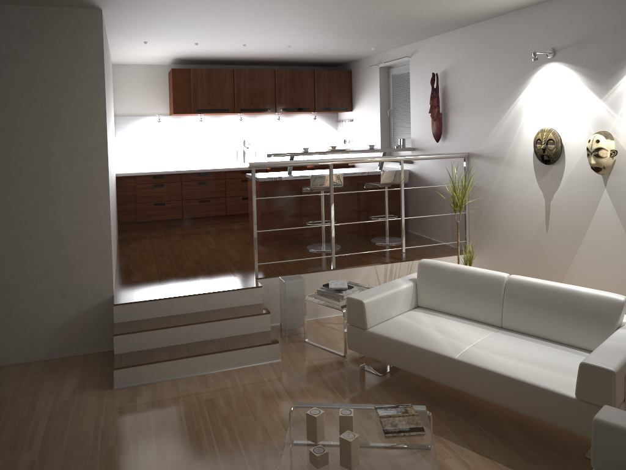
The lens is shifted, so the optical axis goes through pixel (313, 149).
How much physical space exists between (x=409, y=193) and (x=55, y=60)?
4.30m

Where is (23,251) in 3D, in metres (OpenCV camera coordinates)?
(-2.28, 0.80, 4.22)

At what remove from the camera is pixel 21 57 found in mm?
4172

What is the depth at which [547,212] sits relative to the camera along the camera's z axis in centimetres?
455

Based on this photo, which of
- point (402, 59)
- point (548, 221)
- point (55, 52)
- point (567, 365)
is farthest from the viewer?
point (402, 59)

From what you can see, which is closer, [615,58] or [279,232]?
[615,58]

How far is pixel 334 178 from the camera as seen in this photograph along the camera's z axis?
578 centimetres

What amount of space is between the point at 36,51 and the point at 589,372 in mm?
4304

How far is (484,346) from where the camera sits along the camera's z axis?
336 cm

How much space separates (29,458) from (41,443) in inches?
5.5

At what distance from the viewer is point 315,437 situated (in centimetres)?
262

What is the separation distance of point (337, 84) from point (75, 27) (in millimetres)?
4553

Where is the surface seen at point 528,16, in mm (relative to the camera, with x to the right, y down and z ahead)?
(1882, -1161, 4675)

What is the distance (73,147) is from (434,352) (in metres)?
3.14

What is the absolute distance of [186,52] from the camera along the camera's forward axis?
6820 mm

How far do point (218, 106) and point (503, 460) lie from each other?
229 inches

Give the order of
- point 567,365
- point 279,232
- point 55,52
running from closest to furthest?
point 567,365, point 55,52, point 279,232

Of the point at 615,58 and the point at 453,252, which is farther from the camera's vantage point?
the point at 453,252

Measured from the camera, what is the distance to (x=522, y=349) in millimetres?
3300

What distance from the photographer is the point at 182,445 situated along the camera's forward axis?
3070mm

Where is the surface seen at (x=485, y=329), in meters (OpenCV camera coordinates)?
(1.17, 1.22, 3.64)

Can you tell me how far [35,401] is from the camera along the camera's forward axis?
362cm
